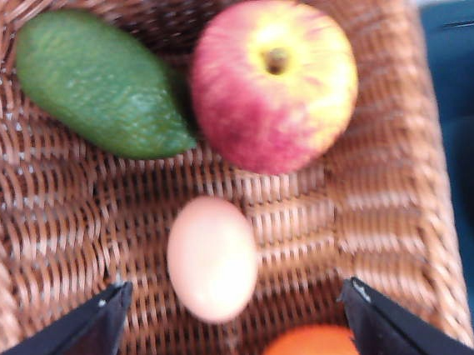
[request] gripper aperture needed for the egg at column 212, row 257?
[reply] Maybe 0.042 metres.
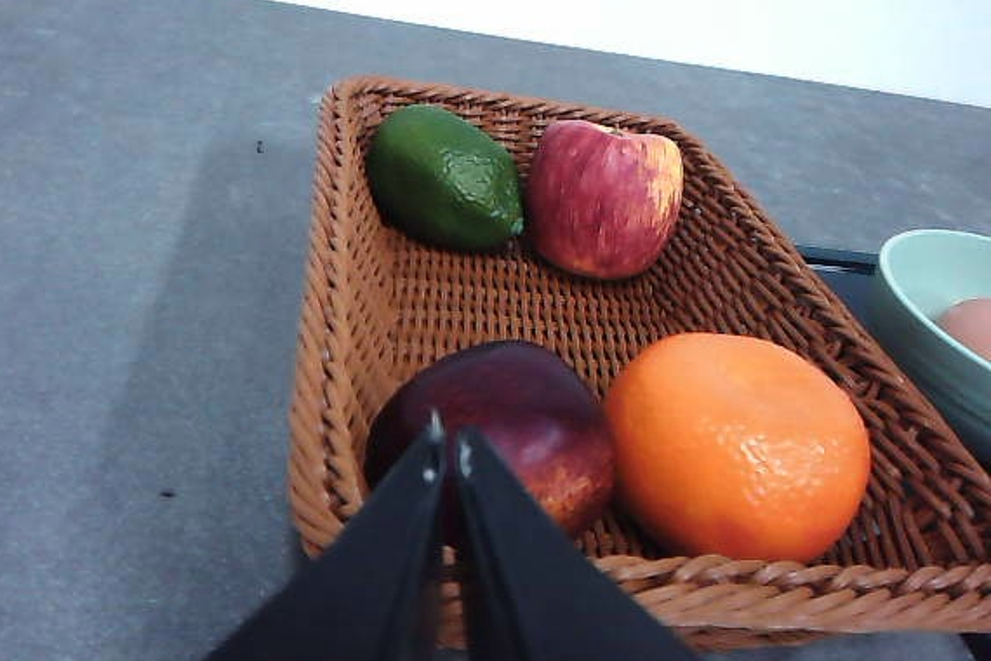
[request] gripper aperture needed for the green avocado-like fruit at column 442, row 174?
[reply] Maybe 0.081 metres.
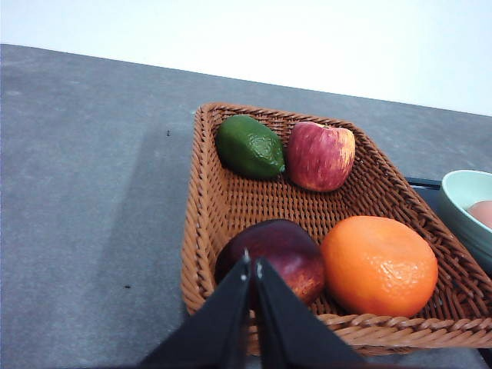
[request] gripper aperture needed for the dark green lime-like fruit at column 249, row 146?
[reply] Maybe 0.081 metres.
